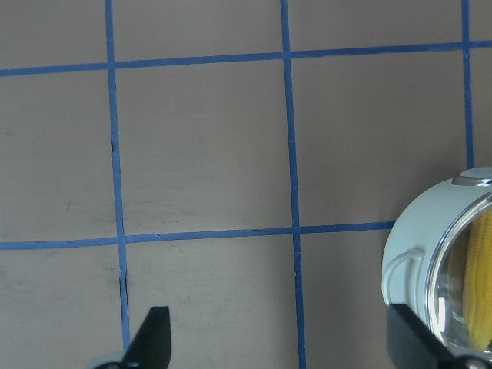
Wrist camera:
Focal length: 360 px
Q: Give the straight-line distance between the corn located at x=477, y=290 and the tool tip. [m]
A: roughly 0.362 m
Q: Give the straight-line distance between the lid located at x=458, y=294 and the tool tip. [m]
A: roughly 0.375 m
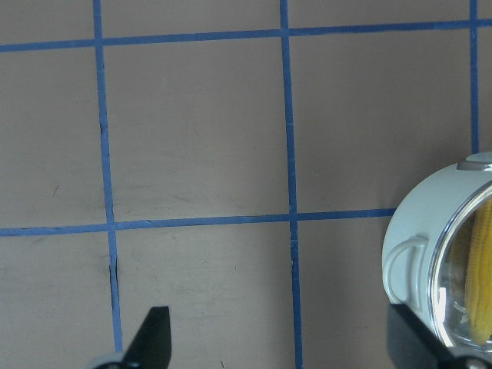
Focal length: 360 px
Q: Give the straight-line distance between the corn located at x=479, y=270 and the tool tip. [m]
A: roughly 0.342 m
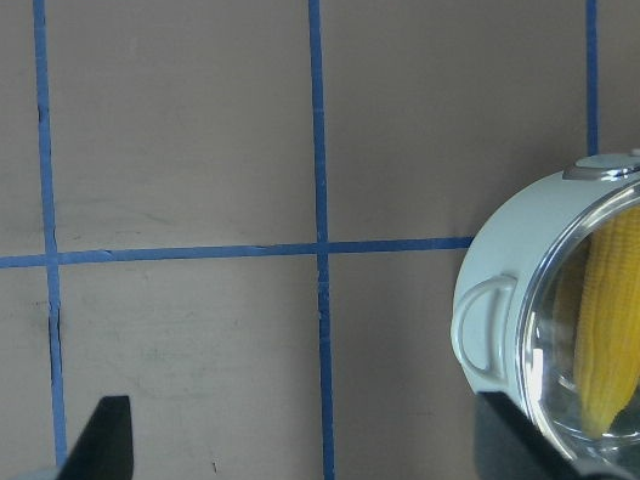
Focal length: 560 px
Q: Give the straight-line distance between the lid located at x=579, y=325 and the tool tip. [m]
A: roughly 0.370 m
